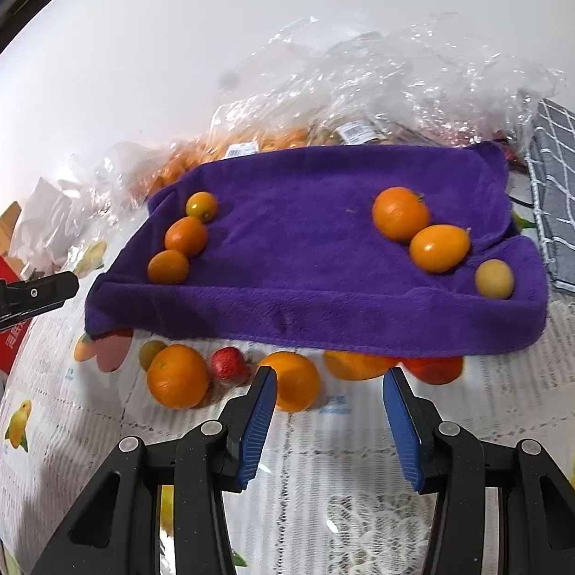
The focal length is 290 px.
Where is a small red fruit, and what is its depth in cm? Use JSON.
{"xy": [227, 364], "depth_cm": 15.0}
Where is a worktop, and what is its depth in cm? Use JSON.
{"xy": [370, 495], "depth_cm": 11.4}
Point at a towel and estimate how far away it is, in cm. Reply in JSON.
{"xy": [300, 263], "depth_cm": 21.3}
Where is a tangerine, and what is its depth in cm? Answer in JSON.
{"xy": [177, 377], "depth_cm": 13.9}
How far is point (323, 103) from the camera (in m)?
0.325
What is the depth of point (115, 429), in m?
0.145
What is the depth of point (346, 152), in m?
0.273
